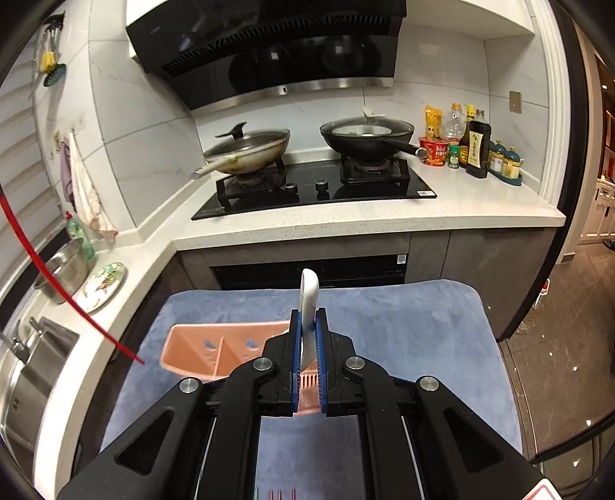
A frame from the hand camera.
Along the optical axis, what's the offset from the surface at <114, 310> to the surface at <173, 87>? 268 mm.
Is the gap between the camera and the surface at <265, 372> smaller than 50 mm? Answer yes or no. No.
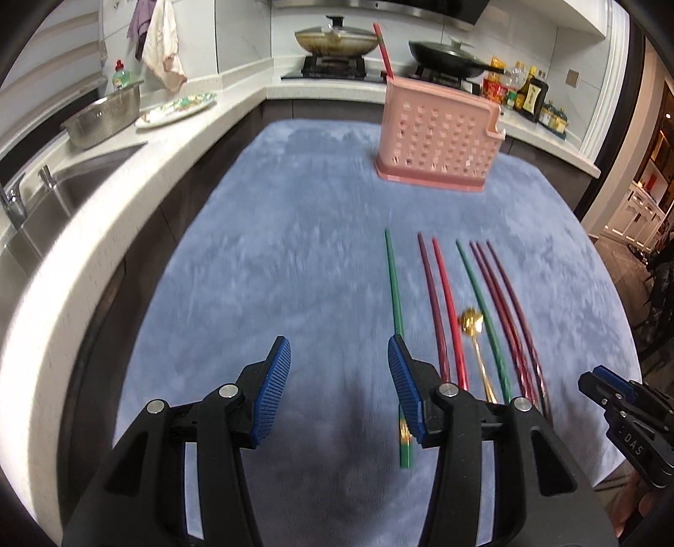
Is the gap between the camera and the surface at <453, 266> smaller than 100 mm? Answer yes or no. No.
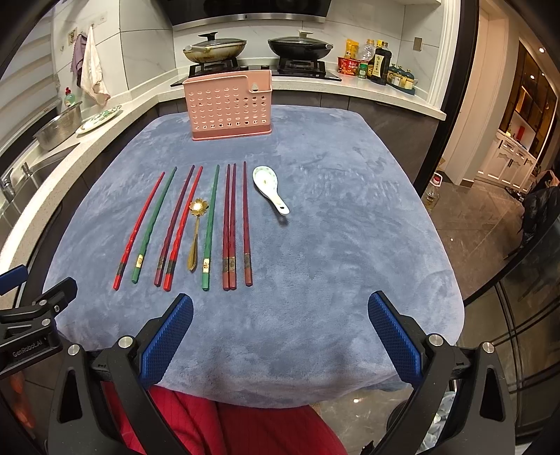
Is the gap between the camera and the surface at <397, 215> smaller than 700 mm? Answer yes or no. Yes.
